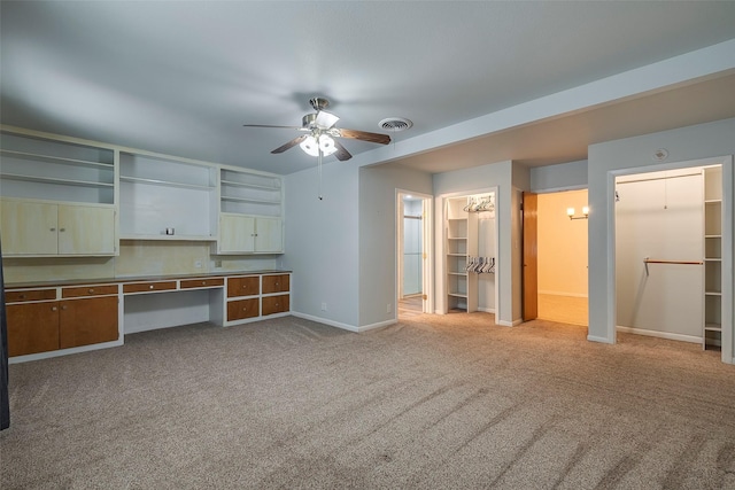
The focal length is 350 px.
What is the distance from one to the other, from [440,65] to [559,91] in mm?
1144

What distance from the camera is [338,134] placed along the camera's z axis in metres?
3.08

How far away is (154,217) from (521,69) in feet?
16.3

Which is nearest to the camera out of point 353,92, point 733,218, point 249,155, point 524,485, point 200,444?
point 524,485

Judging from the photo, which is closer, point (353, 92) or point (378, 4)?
point (378, 4)

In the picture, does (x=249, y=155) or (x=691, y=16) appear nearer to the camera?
(x=691, y=16)

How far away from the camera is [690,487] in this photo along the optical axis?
176cm

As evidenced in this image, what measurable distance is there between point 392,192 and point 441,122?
1872 mm

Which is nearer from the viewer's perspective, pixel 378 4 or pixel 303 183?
pixel 378 4

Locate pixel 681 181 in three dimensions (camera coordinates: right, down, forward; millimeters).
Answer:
(3983, -801, 4441)

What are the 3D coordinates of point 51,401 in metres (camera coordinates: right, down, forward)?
(-2.48, 1.22, 2.74)

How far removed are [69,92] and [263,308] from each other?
12.1ft

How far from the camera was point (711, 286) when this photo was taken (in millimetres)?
4121

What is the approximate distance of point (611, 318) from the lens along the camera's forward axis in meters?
4.23

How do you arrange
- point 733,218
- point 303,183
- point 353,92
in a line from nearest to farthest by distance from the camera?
1. point 353,92
2. point 733,218
3. point 303,183

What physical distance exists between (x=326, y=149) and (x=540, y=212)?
691 cm

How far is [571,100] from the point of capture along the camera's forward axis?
288 cm

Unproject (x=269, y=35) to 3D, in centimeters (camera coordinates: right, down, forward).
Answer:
(-60, -129, 215)

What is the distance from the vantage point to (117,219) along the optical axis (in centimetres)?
443

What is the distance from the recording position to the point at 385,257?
528cm

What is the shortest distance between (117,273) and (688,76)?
625 cm

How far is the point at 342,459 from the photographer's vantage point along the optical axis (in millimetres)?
1979

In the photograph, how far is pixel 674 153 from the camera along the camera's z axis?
3.80m
